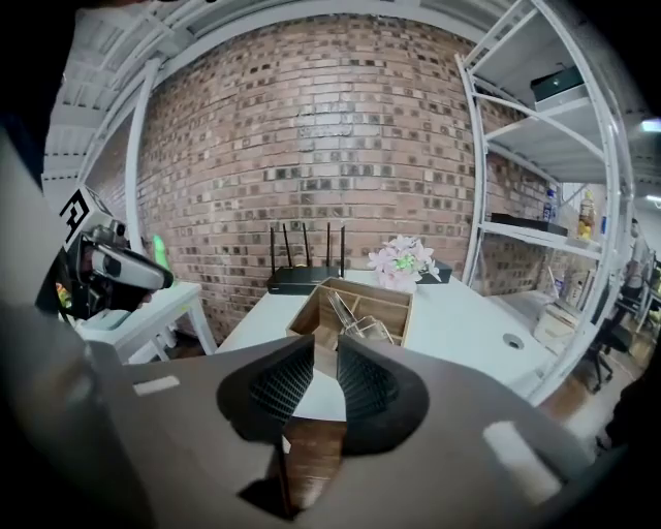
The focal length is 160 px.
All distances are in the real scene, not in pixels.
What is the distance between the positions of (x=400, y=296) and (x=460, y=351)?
0.615 feet

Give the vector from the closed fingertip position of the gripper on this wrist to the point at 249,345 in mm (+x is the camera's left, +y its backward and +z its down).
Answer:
(169, -192, 135)

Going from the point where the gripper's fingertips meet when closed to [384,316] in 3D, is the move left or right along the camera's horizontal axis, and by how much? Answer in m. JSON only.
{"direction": "right", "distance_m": 0.110}

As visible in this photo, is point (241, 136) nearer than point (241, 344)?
No

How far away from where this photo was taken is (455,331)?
303mm

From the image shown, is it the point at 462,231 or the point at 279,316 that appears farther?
the point at 462,231

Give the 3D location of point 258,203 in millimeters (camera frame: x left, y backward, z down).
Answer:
(332, -678, -274)

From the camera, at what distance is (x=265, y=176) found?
639 mm

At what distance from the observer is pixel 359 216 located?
65.8 centimetres

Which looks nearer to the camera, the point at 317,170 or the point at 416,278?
the point at 416,278

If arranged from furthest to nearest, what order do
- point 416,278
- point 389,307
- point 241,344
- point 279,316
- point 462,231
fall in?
1. point 462,231
2. point 279,316
3. point 416,278
4. point 241,344
5. point 389,307

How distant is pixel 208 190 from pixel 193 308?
0.605 metres

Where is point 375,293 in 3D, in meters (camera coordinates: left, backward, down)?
(-0.099, -0.322, 0.071)

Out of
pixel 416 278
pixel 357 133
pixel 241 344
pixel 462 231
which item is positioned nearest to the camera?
pixel 241 344

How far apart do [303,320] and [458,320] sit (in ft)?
1.328

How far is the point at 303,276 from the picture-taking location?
1.829ft

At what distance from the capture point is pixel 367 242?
2.251 ft

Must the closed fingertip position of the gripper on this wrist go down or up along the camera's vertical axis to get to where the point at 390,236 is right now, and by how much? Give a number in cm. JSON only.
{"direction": "up", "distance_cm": 16.3}

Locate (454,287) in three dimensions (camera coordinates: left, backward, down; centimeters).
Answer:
(-49.2, -50.8, 10.6)

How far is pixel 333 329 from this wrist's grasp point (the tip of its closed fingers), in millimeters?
258

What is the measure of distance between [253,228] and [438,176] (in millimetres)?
899

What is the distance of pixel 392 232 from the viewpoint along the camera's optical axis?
2.166 feet

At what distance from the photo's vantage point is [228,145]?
1.969ft

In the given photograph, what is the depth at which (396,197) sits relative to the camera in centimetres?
61.6

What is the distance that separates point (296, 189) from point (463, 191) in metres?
0.773

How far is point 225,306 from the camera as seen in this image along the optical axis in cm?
88.2

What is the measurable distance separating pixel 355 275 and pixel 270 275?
43.8cm
